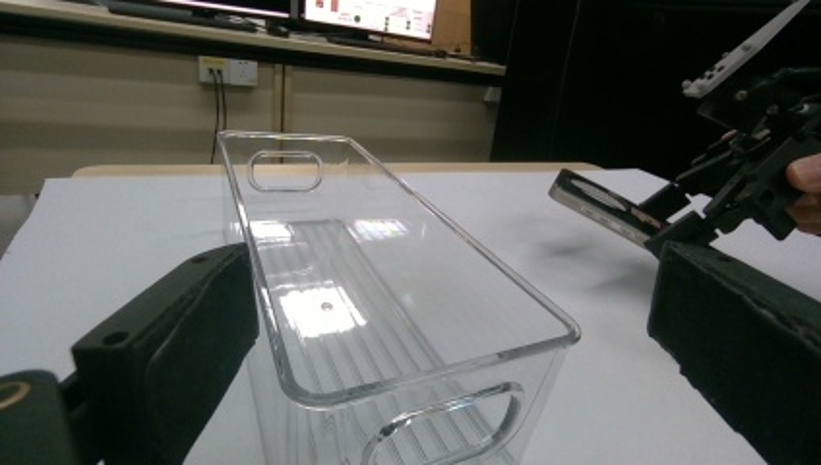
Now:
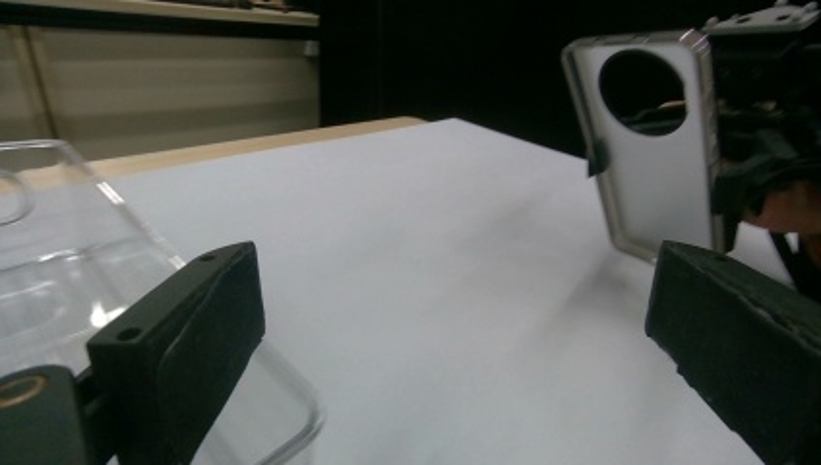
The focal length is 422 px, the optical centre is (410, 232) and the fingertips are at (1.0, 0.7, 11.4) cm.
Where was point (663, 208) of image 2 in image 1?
out of view
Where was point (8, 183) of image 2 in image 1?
[311, 162]
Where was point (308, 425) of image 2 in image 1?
[570, 331]
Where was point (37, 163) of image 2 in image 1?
[332, 151]
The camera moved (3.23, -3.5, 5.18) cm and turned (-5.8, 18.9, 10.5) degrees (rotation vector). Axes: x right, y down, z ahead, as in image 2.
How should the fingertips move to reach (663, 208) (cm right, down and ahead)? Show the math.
Same point in image 1: out of view, so can't triangulate
Depth by eye ≈ 25.9 cm
Right of the camera = (x - centre x) × depth / focal length = (663 - 410) × 25.9 / 422 = 15.5 cm
Down from the camera = (y - centre y) × depth / focal length = (208 - 232) × 25.9 / 422 = -1.5 cm
Offset = (right, down, depth) - fingertips = (15.5, -1.5, 25.9) - (1.0, 0.7, 11.4) = (14.5, -2.2, 14.5) cm
If I closed now, would that point be between the fingertips? no
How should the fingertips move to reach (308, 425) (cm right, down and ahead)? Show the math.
Same point in image 1: (570, 331)
Lens distortion: small
With the camera's turn undone = (570, 331) rotated by (5.8, -18.9, -10.5) degrees = (433, 266)
Disparity in y = 266 - 425 = -159 px
Pixels from centre = 266 - 232 = 34 px
Depth = (focal length × move down - pixels from centre × move ahead) / disparity = (422 × (-3.5) - 34 × 5.18) / (-159) = (-1477 - 176.12) / (-159) = -1653.12 / (-159) = 10.4 cm
Right of the camera = (x - centre x) × depth / focal length = (308 - 410) × 10.4 / 422 = -2.5 cm
Down from the camera = (y - centre y) × depth / focal length = (425 - 232) × 10.4 / 422 = 4.8 cm
Offset = (right, down, depth) - fingertips = (-2.5, 4.8, 10.4) - (1.0, 0.7, 11.4) = (-3.5, 4.1, -1.0) cm
If I closed now, would that point be between the fingertips? no
